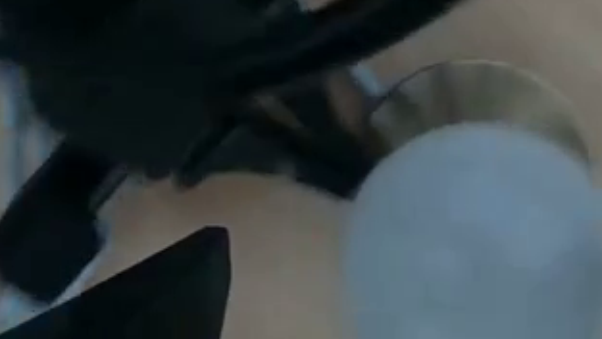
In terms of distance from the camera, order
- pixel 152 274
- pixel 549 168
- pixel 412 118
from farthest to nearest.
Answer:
pixel 412 118, pixel 549 168, pixel 152 274

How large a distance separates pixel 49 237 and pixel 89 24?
0.266 ft

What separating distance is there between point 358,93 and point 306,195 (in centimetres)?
4.9

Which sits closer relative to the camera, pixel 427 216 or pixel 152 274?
pixel 152 274

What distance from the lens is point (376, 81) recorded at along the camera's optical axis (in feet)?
0.851

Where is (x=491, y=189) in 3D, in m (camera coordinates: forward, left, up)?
(0.132, -0.041, -0.004)

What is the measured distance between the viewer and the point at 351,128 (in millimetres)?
263

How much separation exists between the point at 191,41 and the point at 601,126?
172 millimetres

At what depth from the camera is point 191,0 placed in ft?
0.494

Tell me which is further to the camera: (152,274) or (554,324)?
(554,324)

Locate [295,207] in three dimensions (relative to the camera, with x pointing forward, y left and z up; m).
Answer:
(0.274, 0.002, -0.016)

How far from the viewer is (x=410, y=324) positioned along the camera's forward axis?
13.9 cm

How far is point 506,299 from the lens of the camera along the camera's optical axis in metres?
0.133

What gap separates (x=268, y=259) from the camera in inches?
11.04

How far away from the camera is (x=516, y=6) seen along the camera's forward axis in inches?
9.54

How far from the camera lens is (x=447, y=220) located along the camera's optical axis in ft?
0.441

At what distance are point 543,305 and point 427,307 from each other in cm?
2.5

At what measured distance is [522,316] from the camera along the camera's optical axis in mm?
133

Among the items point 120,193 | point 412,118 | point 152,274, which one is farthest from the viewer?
point 120,193

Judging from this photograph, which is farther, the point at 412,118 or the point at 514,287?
the point at 412,118

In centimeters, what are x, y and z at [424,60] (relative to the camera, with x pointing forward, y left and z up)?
(25.3, -5.1, 4.5)

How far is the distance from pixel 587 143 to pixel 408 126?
2.89 inches

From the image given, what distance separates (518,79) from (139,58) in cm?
15.7
